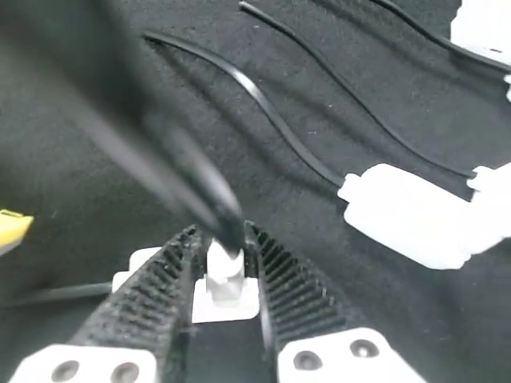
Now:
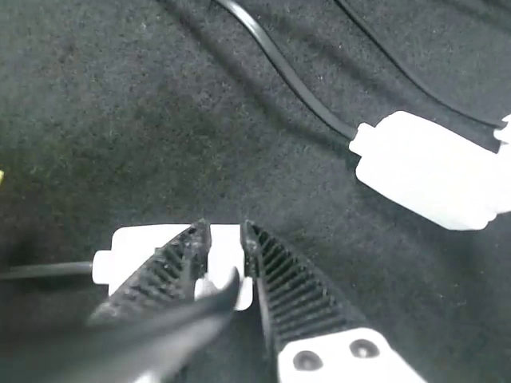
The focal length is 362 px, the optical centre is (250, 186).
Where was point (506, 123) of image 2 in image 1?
[476, 173]
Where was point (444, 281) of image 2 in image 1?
[428, 317]
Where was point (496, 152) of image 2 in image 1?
[469, 199]
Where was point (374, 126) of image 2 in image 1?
[360, 176]
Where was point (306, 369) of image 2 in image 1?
on the gripper
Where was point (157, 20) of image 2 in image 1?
[170, 82]
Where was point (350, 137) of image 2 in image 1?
[338, 185]
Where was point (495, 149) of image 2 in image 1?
[469, 197]
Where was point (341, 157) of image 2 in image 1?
[332, 203]
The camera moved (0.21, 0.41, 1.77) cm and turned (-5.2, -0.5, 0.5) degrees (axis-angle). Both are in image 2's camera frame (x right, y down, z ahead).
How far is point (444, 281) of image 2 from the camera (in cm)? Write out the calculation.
In image 1: (428, 317)
Lens distortion: small
With the camera's turn undone = (428, 317) rotated by (5.2, 0.5, -0.5) degrees = (428, 280)
Shift in x = 428 − 444 = -16 px
Pixels from centre = 428 − 250 = 178 px
Depth = (focal length × move right − pixels from centre × move ahead) / shift = (362 × 0.21 − 178 × 1.77) / (-16) = (76.02 − 315.06) / (-16) = -239.04 / (-16) = 14.9 cm
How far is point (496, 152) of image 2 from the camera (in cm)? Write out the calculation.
In image 1: (469, 199)
Lens distortion: small
With the camera's turn undone = (469, 199) rotated by (5.2, 0.5, -0.5) degrees = (474, 164)
Shift in x = 474 − 496 = -22 px
Pixels from centre = 474 − 250 = 224 px
Depth = (focal length × move right − pixels from centre × move ahead) / shift = (362 × 0.21 − 224 × 1.77) / (-22) = (76.02 − 396.48) / (-22) = -320.46 / (-22) = 14.6 cm
